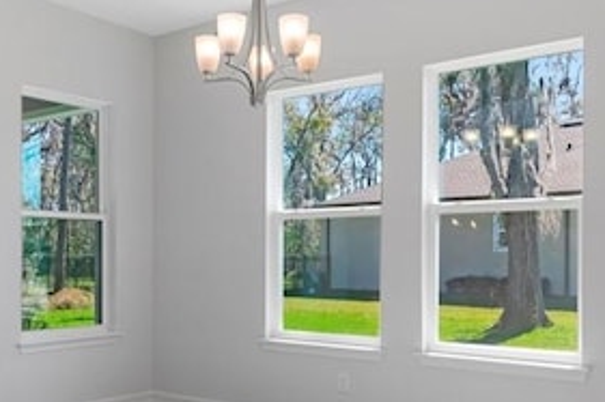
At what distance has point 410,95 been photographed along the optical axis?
484 centimetres

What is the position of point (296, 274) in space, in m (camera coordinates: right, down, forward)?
(-0.05, 0.51, 5.31)

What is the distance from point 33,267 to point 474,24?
3138 mm

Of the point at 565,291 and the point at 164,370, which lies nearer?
the point at 565,291

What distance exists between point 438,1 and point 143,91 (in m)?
2.30

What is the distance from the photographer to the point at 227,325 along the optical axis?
5.44m

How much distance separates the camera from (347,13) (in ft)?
16.9

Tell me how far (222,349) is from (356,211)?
1401mm

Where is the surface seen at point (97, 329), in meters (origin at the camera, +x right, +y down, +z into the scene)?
(-1.50, 0.95, 5.44)

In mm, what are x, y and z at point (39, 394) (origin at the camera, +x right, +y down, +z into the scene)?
(-1764, 1299, 4873)

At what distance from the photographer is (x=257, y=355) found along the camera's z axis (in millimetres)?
5293

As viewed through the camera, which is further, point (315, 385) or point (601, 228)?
point (315, 385)

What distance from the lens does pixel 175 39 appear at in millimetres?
5918

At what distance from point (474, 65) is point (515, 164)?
2.06 ft

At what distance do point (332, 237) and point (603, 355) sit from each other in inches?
69.9

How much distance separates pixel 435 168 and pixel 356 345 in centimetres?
120

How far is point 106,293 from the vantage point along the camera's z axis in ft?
18.2

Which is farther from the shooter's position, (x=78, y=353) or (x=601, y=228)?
(x=78, y=353)

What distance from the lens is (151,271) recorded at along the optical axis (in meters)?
5.87

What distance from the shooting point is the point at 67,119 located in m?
5.43

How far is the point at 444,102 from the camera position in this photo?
4.84m
